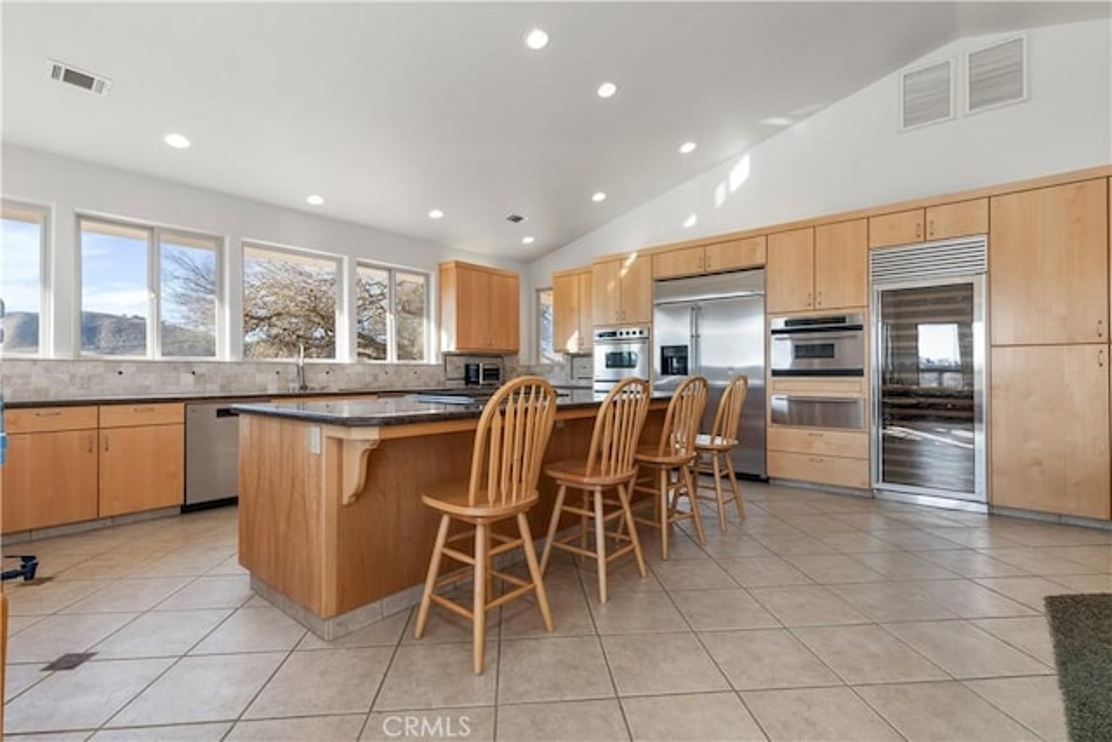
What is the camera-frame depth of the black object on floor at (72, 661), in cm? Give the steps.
Edge pixels: (41, 670), (95, 653)
Real span across the view ≈ 20.8 cm
Span in pixels = √((95 − 41)² + (670 − 653)²) = 57 px
Focal length ≈ 510 px
Depth = focal length × real span / span in pixels = 510 × 20.8 / 57 = 186.1 cm
